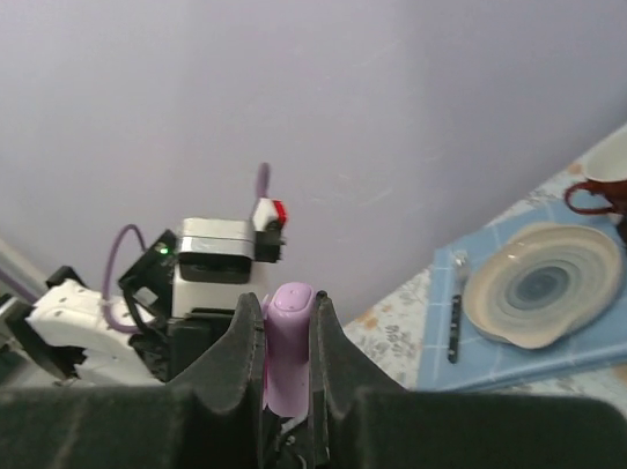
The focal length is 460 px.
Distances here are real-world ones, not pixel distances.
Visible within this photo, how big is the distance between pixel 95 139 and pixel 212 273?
0.566 meters

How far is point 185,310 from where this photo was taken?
0.275m

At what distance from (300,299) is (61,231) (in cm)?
76.2

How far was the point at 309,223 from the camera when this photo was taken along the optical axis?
0.790 m

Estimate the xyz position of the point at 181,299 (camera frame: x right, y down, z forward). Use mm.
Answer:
(-81, 40, 273)

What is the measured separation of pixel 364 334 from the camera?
0.759m

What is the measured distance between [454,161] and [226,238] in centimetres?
60.3

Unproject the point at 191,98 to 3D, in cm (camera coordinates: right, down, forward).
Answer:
(-19.1, -21.2, 70.7)

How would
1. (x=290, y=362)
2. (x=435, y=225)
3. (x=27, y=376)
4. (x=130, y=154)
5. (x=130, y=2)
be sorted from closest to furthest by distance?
(x=290, y=362), (x=130, y=2), (x=130, y=154), (x=435, y=225), (x=27, y=376)

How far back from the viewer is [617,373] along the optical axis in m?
0.434

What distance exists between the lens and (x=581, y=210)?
1.896 feet

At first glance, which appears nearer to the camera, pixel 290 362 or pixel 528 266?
pixel 290 362

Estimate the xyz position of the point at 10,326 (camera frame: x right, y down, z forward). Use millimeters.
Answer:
(-338, 103, 487)

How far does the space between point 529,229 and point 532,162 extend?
0.195 m

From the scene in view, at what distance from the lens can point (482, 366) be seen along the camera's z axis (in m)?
0.537

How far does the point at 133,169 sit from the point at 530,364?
0.632 meters

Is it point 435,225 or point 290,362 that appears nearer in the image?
point 290,362

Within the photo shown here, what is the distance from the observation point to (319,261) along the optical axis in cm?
81.5

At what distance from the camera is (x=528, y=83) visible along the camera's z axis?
73.7 centimetres

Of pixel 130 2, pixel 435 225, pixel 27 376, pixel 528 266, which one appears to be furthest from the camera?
pixel 27 376

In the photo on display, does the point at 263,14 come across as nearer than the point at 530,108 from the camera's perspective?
Yes

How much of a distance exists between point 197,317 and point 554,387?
0.388m

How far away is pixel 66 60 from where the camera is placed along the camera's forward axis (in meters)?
0.674
